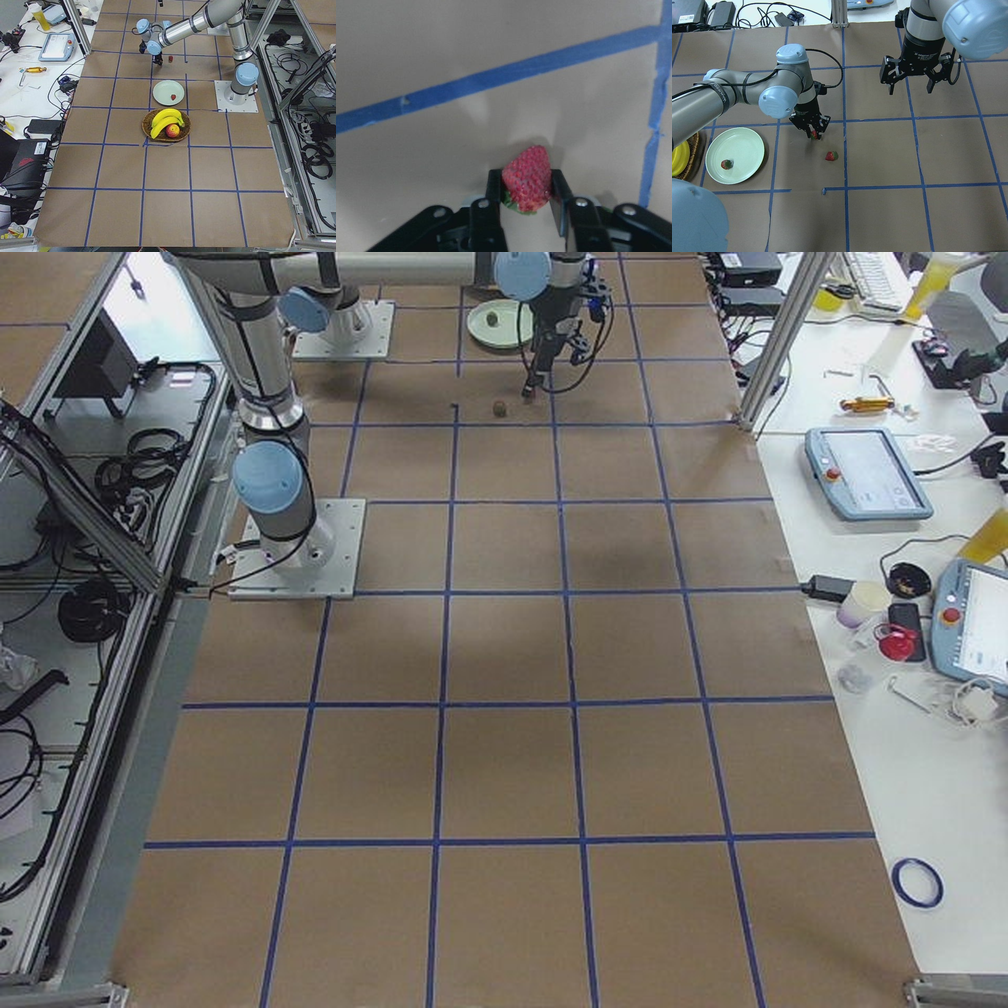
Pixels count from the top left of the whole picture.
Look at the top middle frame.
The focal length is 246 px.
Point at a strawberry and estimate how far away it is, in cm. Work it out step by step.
Pixel: (526, 175)
Edge pixels: (526, 149), (526, 214)
Size in the image = 214 − 149 = 65 px
Real size ≈ 3.7 cm
Depth = focal length × real size ÷ size in the image = 246 × 3.7 ÷ 65 = 14.0 cm
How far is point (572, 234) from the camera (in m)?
0.09
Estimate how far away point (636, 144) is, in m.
0.16
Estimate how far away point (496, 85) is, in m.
0.12
